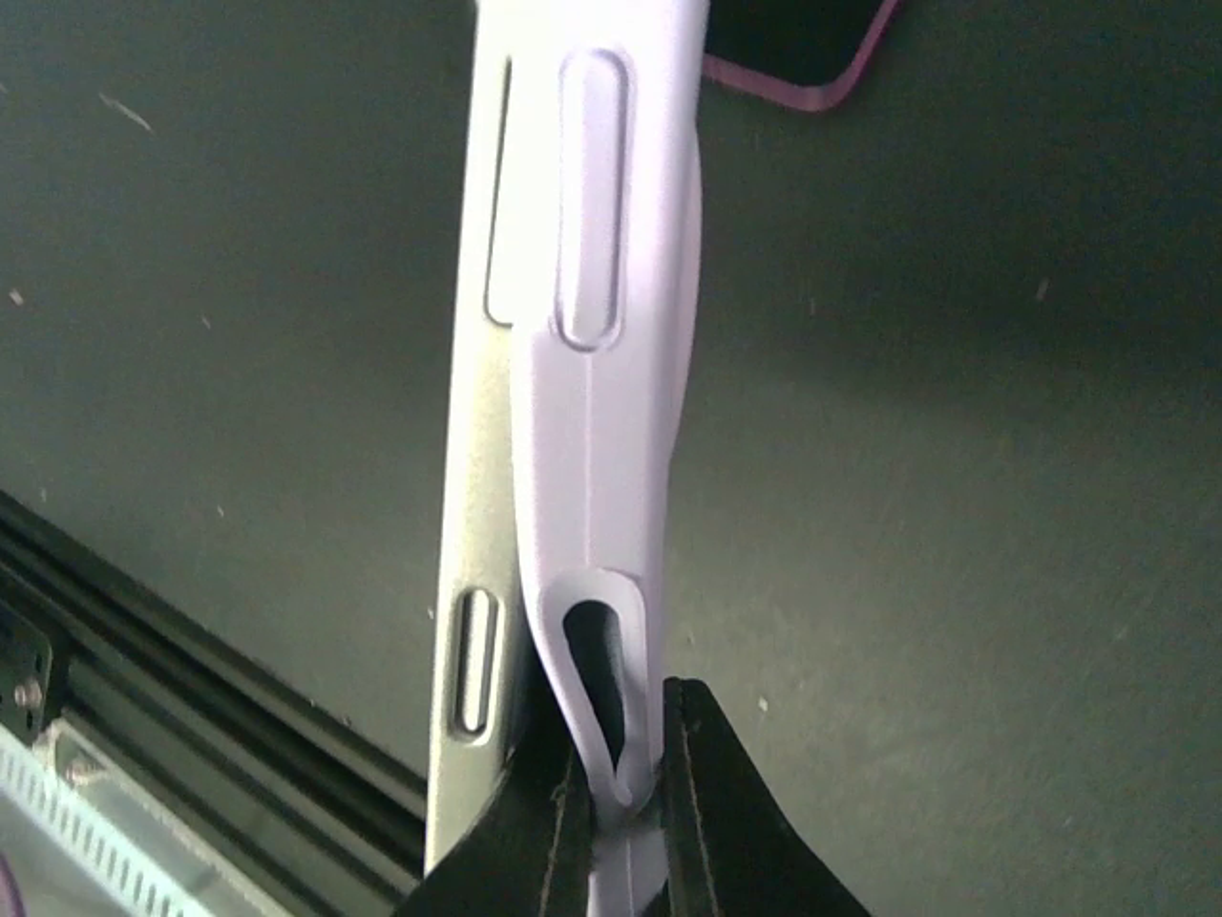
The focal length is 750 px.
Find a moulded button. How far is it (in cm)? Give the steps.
Location: (592, 77)
Endpoints: (589, 348), (595, 50)
Size in pixels = sqrt((595 - 589)**2 + (348 - 50)**2) = 298 px
Real size ~ 2.2 cm
Distance = focal length * real size / size in pixels = 750 * 2.2 / 298 = 5.5 cm
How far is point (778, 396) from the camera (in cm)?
22.5
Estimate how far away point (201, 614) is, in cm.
35.1
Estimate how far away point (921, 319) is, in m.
0.206
